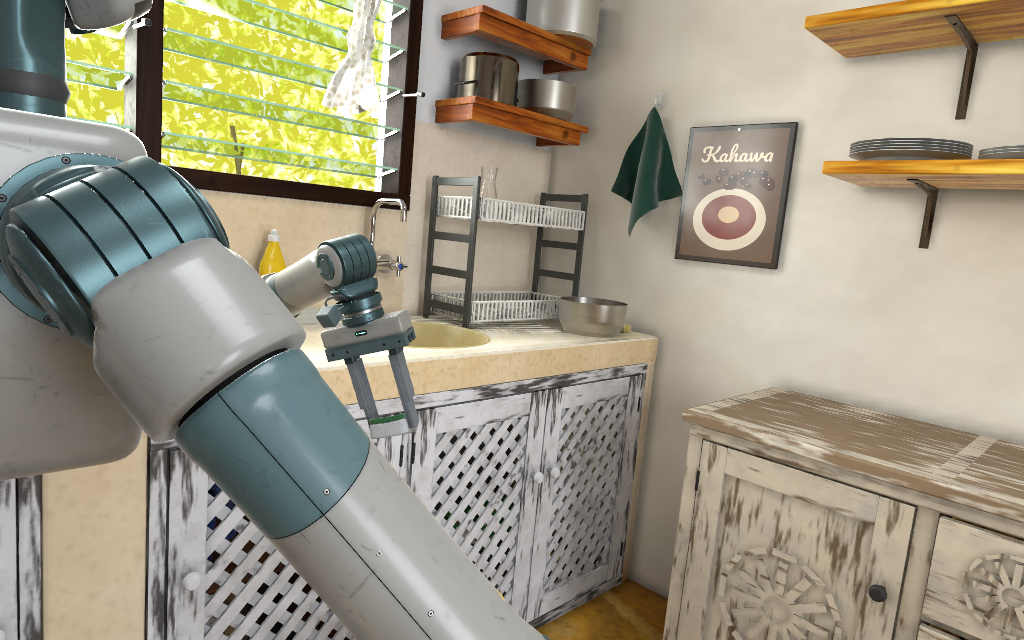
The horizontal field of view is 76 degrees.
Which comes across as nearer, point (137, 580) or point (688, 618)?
point (137, 580)

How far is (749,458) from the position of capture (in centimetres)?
146.3

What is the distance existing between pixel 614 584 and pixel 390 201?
1.483m

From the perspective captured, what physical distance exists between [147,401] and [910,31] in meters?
1.756

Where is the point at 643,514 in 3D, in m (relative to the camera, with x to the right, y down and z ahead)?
(0.457, 0.676, 2.273)

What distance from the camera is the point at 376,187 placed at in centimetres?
221.8

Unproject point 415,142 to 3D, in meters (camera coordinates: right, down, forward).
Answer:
(-0.306, -0.563, 2.071)

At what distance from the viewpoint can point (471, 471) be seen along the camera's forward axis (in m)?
1.674

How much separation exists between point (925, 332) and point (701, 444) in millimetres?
661

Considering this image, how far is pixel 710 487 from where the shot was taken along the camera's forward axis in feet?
5.025

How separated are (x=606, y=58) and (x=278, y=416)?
220.5 cm

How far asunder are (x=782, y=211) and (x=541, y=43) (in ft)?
3.069

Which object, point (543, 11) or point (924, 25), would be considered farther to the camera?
point (543, 11)

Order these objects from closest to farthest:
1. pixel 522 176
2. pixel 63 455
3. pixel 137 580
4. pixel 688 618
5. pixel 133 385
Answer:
pixel 133 385, pixel 63 455, pixel 137 580, pixel 688 618, pixel 522 176

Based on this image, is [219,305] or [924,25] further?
[924,25]

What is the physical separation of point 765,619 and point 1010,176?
3.486 ft

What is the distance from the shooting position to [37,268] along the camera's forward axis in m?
0.387

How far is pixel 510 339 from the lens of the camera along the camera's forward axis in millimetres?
1874

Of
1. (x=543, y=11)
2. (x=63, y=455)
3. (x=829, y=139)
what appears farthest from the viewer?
(x=543, y=11)

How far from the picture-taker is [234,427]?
401 millimetres

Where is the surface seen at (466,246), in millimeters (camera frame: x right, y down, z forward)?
(-159, -257, 2289)

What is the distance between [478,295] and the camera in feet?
7.589

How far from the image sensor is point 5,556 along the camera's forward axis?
98.9 centimetres
